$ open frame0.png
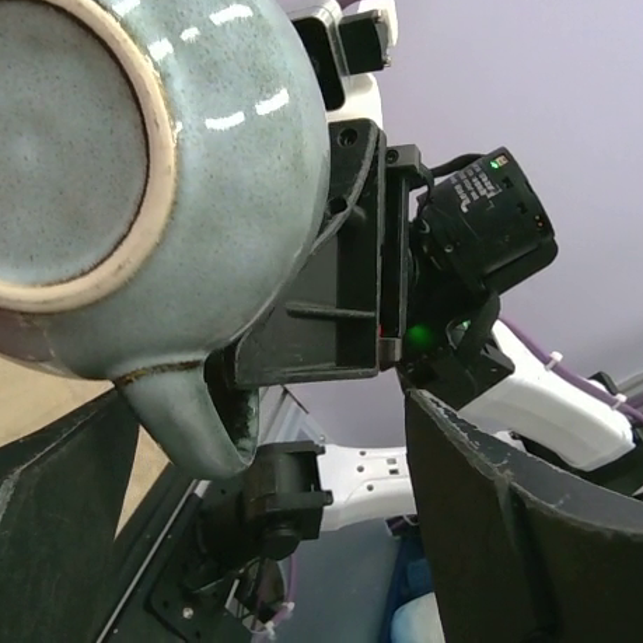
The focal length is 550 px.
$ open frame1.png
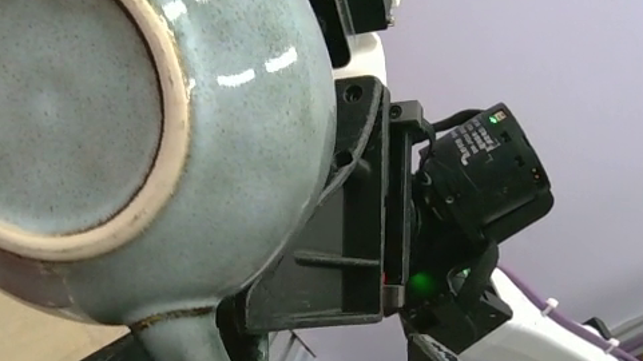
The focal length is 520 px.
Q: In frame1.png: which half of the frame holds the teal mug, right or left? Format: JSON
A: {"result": "left"}
